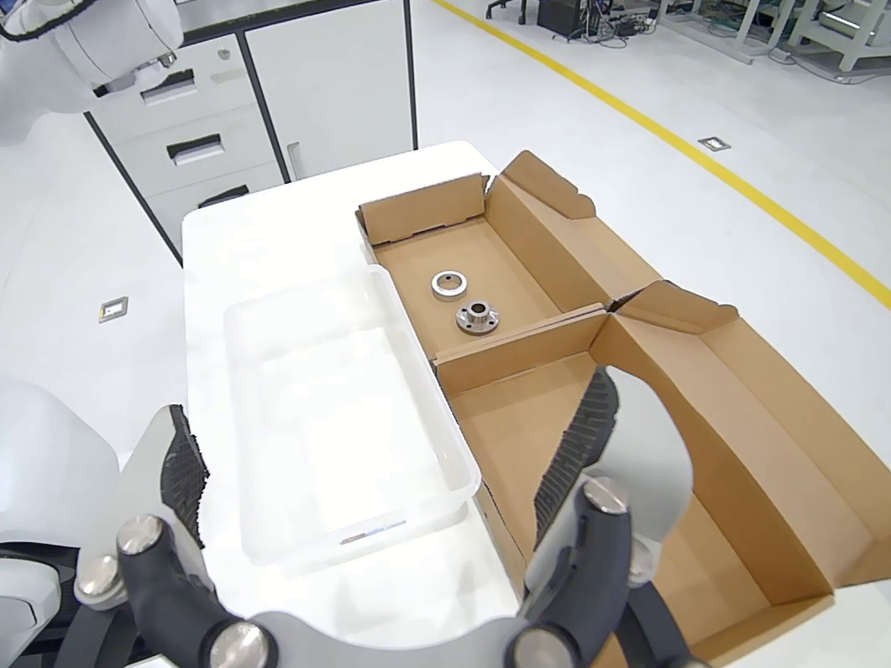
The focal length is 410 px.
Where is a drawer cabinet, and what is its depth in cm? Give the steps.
Position in the image: (217, 146)
Edges: (115, 163), (409, 22)
Apparent span = √((409 − 115)² + (163 − 22)²) = 326 px
True span ≈ 75.1 cm
Depth = focal length × true span / apparent span = 410 × 75.1 / 326 = 94.5 cm
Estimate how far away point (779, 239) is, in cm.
151.3
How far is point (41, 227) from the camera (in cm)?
201.5
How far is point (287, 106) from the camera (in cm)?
94.9
